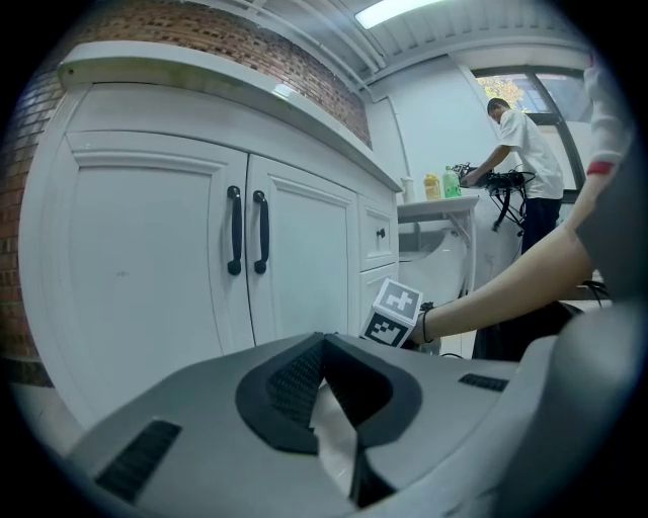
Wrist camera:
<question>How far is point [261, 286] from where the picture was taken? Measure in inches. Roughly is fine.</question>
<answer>9 in</answer>
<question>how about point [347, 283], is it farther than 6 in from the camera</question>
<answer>yes</answer>
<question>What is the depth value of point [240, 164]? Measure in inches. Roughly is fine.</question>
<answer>8 in</answer>
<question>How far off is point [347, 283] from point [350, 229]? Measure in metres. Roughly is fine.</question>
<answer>0.14 m</answer>
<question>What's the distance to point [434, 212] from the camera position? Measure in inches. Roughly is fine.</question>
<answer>32 in</answer>
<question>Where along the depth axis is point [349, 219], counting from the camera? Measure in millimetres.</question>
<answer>385 mm</answer>
